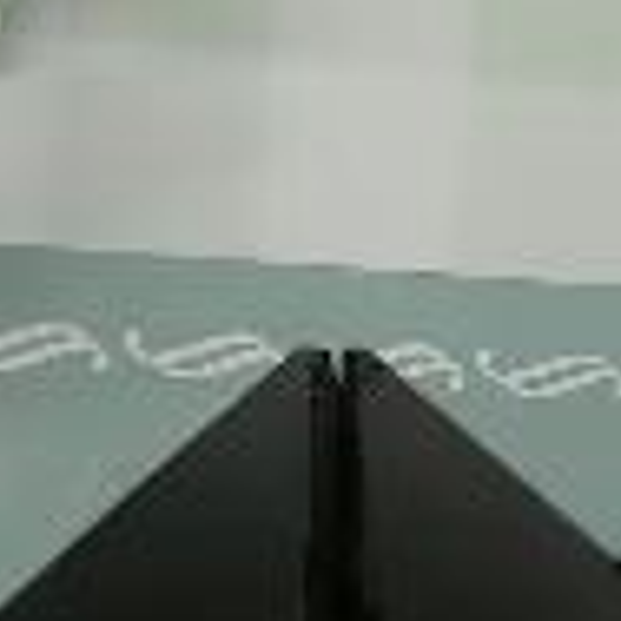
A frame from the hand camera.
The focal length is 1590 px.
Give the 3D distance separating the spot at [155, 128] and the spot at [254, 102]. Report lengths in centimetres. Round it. I get 2 cm.
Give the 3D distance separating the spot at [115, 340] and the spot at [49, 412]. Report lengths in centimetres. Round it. I get 2 cm.
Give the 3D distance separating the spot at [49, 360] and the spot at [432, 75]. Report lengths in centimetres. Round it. I get 9 cm.
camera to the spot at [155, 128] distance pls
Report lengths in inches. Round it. Roughly 12 in.
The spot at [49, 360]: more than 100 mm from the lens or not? Yes
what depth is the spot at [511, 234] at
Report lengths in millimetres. Around 314 mm.
